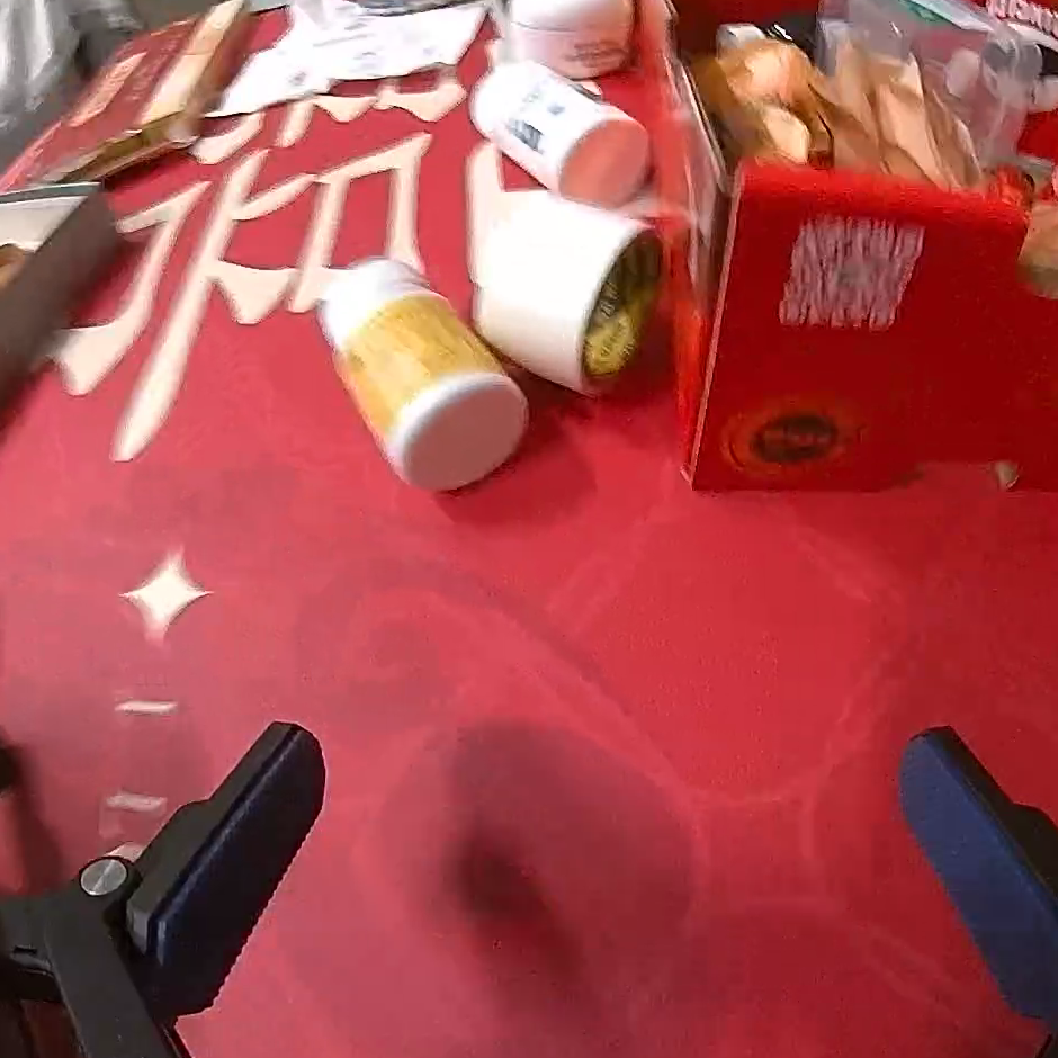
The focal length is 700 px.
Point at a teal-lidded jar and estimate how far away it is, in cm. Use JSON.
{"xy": [571, 19], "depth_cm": 25.8}
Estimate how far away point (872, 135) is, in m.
0.181
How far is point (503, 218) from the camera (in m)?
0.231
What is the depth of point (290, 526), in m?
0.171
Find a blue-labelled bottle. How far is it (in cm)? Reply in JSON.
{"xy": [562, 132], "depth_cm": 20.3}
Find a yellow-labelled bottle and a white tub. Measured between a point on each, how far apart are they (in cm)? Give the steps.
Yellow-labelled bottle: pixel (423, 375), depth ≈ 14.9 cm
White tub: pixel (566, 298), depth ≈ 15.2 cm
Difference across the image ≈ 3.7 cm
Depth difference = 15.2 − 14.9 = 0.3 cm
Distance = √(difference across the image² + depth difference²) = √(3.7² + 0.3²) = 3.7 cm
